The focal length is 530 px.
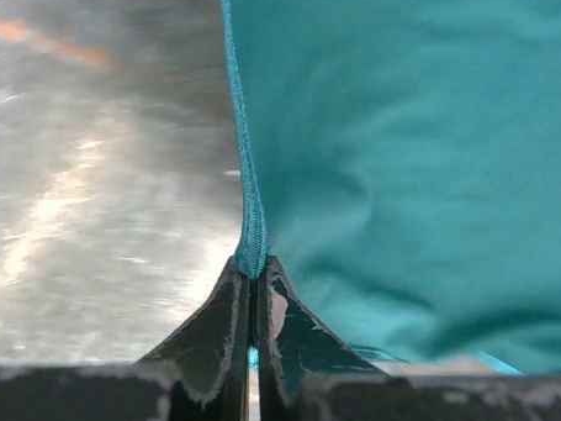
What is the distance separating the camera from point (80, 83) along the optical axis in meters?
0.21

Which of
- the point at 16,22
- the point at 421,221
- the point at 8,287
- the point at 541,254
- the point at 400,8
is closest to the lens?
the point at 16,22

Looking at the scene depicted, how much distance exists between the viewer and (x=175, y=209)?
0.26 meters

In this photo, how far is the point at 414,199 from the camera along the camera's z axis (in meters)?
0.32

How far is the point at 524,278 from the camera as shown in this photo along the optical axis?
1.300 ft

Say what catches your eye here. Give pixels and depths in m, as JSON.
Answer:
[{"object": "napkin", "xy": [470, 90], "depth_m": 0.304}]

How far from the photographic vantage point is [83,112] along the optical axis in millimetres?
219

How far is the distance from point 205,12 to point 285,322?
166 millimetres

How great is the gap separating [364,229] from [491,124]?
0.10 m

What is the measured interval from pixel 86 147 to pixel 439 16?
18.5 centimetres

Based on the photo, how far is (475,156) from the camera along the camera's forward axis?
1.080 feet

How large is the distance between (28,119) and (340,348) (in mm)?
179

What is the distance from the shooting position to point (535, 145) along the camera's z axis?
0.35 meters

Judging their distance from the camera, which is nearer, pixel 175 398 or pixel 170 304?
pixel 175 398

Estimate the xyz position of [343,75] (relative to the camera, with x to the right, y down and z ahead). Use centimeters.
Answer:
(3.1, -6.7, 26.6)

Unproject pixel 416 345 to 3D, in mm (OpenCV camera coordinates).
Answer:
(93, 92, 371)

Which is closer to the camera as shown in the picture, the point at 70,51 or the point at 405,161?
the point at 70,51

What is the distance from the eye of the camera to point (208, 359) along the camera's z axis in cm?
8.0
